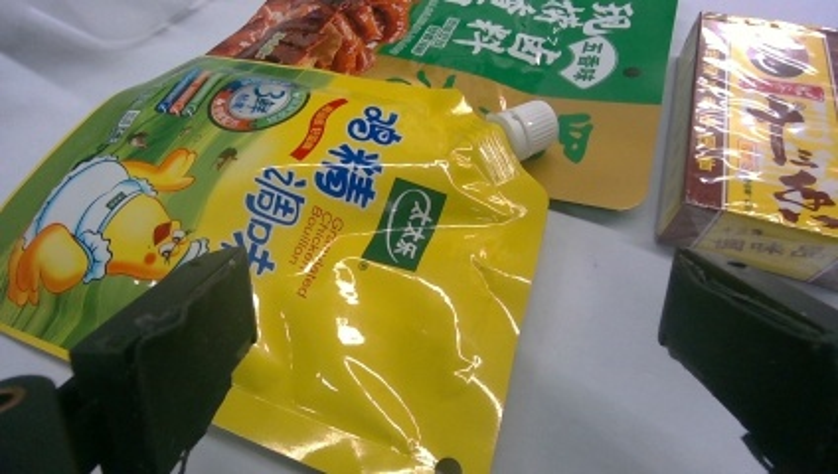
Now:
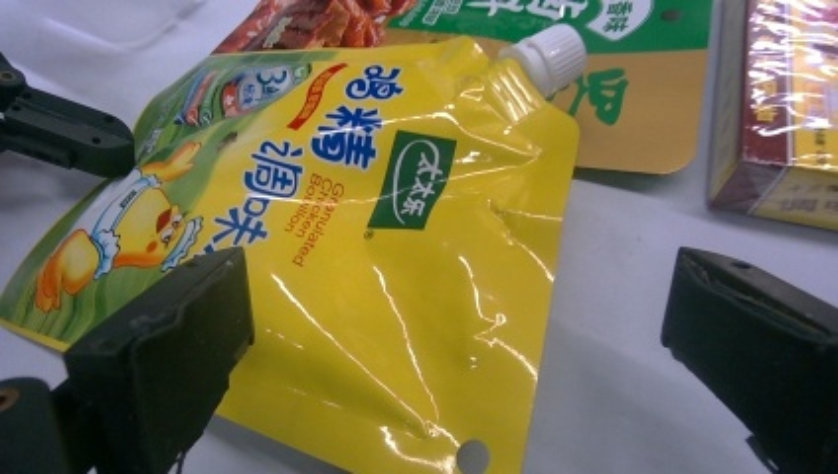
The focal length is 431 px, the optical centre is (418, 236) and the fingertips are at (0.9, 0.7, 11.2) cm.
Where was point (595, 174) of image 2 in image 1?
[561, 205]
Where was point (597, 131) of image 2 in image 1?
[564, 167]
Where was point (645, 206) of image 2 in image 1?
[603, 236]
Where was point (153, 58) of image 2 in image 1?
[140, 57]
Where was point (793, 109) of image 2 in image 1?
[728, 162]
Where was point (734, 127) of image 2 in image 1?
[680, 173]
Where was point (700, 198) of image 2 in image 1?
[650, 233]
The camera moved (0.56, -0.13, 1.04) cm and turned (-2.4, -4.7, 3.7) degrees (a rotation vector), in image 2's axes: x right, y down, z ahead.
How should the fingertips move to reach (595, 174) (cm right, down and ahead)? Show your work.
In image 1: (561, 205)
Lens distortion: small
With the camera's turn undone = (561, 205) rotated by (2.4, 4.7, -3.7) degrees = (599, 175)
Parallax in x = 599 − 595 = 4 px, too small to triangulate
Estimated depth ≈ 15.2 cm
Right of the camera = (x − centre x) × depth ÷ focal length = (595 − 418) × 15.2 ÷ 431 = 6.2 cm
Down from the camera = (y − centre y) × depth ÷ focal length = (174 − 236) × 15.2 ÷ 431 = -2.2 cm
Offset = (right, down, depth) − fingertips = (6.2, -2.2, 15.2) − (0.9, 0.7, 11.2) = (5.3, -2.9, 4.0) cm
Between the fingers? no
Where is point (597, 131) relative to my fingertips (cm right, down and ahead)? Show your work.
In image 1: (564, 167)
Lens distortion: small
With the camera's turn undone = (564, 167) rotated by (2.4, 4.7, -3.7) degrees = (600, 135)
Parallax in y = 135 − 131 = 4 px, too small to triangulate
Estimated depth ≈ 15.6 cm
Right of the camera = (x − centre x) × depth ÷ focal length = (597 − 418) × 15.6 ÷ 431 = 6.5 cm
Down from the camera = (y − centre y) × depth ÷ focal length = (131 − 236) × 15.6 ÷ 431 = -3.8 cm
Offset = (right, down, depth) − fingertips = (6.5, -3.8, 15.6) − (0.9, 0.7, 11.2) = (5.6, -4.5, 4.4) cm
Between the fingers? no
